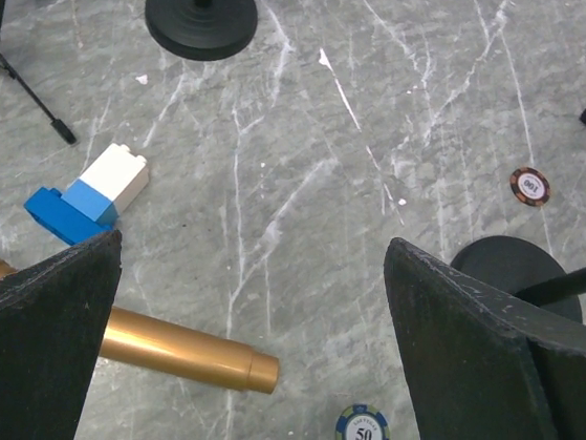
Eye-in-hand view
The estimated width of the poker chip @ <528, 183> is 0.04 m.
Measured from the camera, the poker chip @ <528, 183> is 0.43 m away.
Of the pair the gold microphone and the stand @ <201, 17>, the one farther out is the stand.
